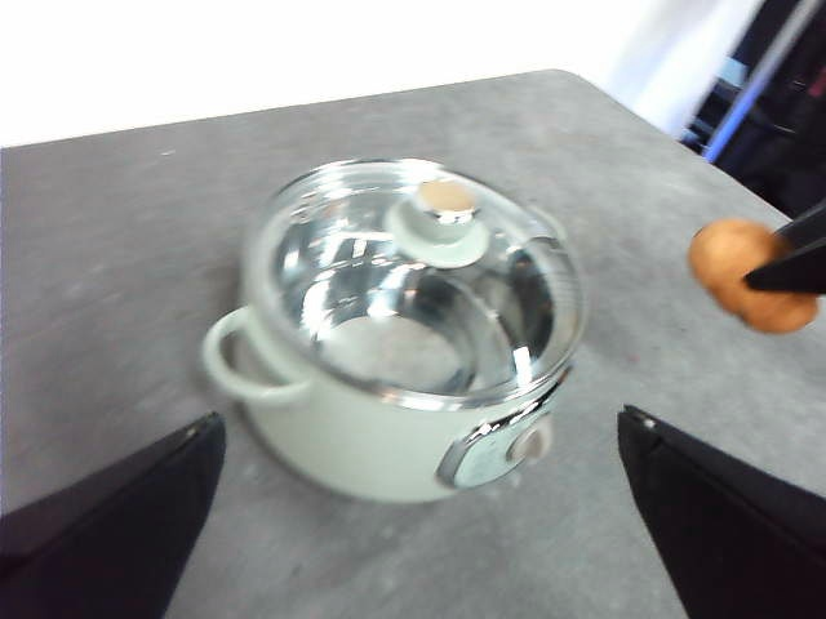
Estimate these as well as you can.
### sideways move needed to align with the pot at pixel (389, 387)? Give it in cm. Answer in a sentence.
The sideways correction needed to align the end effector with the pot is 1.9 centimeters to the left.

### The pot: how far in front of the fingers, along the direction the hand points? Give it in cm. Answer in a sentence.
The approach depth from the fingertips to the pot is about 18.3 centimeters.

